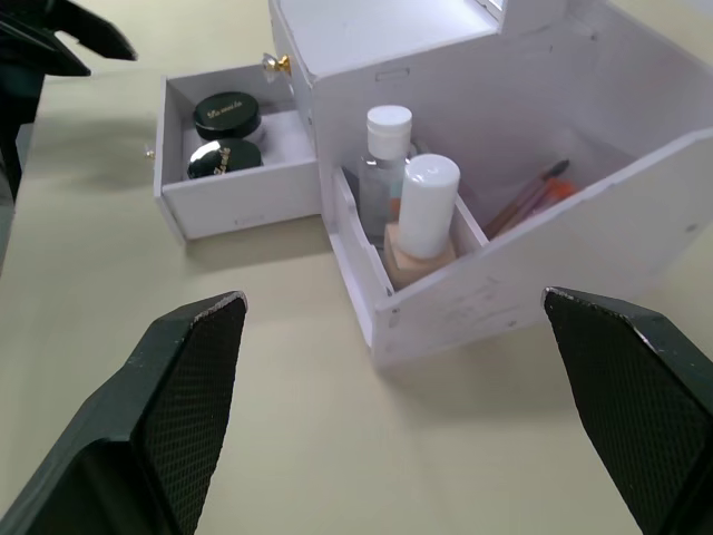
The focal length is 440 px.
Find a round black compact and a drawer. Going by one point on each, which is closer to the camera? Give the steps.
Round black compact: at (224, 116), depth ≈ 34.2 cm
Drawer: at (275, 192), depth ≈ 29.9 cm
Depths: 29.9 < 34.2
Answer: drawer
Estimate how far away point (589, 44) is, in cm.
26.6
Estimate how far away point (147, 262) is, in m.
0.309
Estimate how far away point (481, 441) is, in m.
0.235
